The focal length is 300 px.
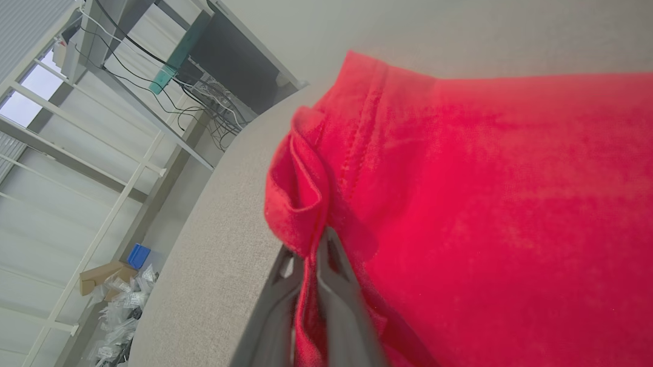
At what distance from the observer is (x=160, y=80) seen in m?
1.164

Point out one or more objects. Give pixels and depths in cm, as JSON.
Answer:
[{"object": "garment", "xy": [495, 211], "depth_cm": 12.9}]

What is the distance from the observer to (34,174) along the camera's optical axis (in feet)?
5.205

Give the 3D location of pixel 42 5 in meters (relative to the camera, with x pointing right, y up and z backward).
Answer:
(-1.696, 1.074, -1.701)

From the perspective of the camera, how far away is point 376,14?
1.933 ft

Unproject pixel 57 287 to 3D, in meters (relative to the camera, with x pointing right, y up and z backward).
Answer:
(-1.564, -0.599, -1.552)

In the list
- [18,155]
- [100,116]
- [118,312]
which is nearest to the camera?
[118,312]

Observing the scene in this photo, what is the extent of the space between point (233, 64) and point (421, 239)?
1.481m

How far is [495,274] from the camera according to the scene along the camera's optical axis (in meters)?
0.116

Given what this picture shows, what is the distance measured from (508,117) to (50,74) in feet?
7.904

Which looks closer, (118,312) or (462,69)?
(462,69)

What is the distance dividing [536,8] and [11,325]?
238.9cm

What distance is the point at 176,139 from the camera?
1467 mm

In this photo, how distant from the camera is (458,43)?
264 millimetres

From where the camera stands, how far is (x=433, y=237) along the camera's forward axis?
0.441 ft

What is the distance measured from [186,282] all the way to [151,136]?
2012 millimetres

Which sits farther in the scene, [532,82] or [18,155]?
[18,155]

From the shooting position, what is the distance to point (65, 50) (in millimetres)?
1031
